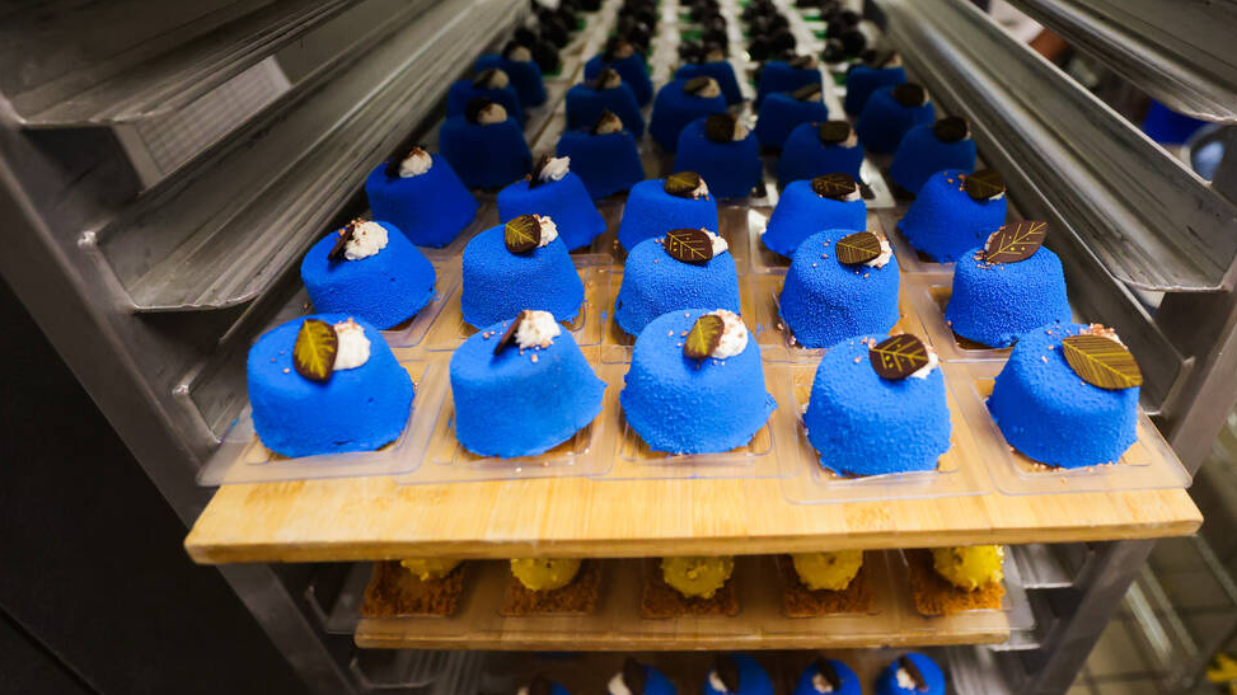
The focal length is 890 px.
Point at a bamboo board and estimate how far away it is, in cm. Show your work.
Position in the image: (684, 629)
Edge pixels: (359, 624), (1004, 615)
Apparent span = sqrt((1004 - 359)**2 + (624 - 615)**2) = 645 px
Actual span ~ 41.0 cm
Depth = focal length * actual span / apparent span = 890 * 41.0 / 645 = 56.6 cm
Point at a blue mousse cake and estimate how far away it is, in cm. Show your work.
Position in the image: (327, 388)
Edge pixels: (249, 379), (411, 399)
Apparent span = sqrt((411 - 249)**2 + (399 - 379)**2) = 163 px
Actual span ~ 8.3 cm
Depth = focal length * actual span / apparent span = 890 * 8.3 / 163 = 45.3 cm
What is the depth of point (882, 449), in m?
0.458
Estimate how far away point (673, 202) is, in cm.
58.9
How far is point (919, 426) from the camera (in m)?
0.458
